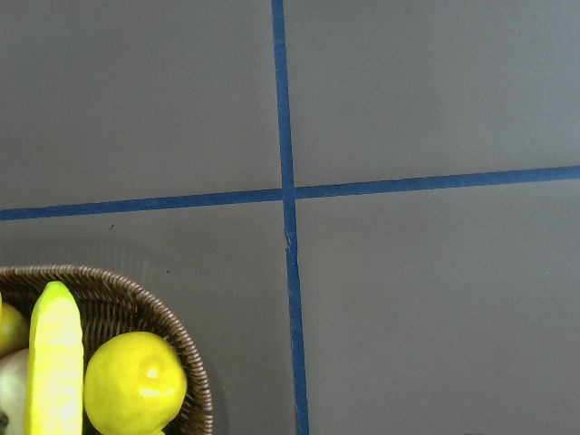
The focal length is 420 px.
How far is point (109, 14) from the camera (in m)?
0.372
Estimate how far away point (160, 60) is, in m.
0.366
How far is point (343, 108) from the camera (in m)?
0.348
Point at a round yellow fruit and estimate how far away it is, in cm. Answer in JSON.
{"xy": [137, 381], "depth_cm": 28.9}
